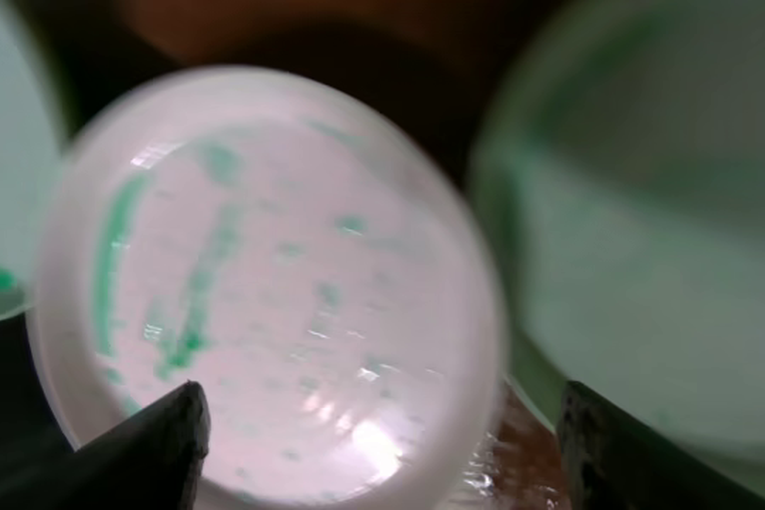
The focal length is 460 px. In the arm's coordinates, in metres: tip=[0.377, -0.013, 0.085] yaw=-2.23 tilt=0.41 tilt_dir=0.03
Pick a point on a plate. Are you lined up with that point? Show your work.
Plate: at (268, 269)
Spot straight below the gripper: (431, 327)
Gap right in the image ≈ -0.060 m
Gap up in the image ≈ 0.019 m
Image right, in the arm's axes = (cos(yaw), sin(yaw)) = (cos(-2.23), sin(-2.23)) = (-0.612, -0.790)
Image up, in the arm's axes = (-sin(yaw), cos(yaw)) = (0.790, -0.612)
Move = gap right · image right + gap up · image up = -0.060 · (-0.612, -0.790) + 0.019 · (0.790, -0.612) = (0.052, 0.036) m
Target = tip + move = (0.377, -0.013) + (0.052, 0.036) = (0.429, 0.023) m
Length of the move = √(0.052² + 0.036²) = 0.063 m
Lined up (within 0.02 m)? 0.063 ≥ 0.02, so no
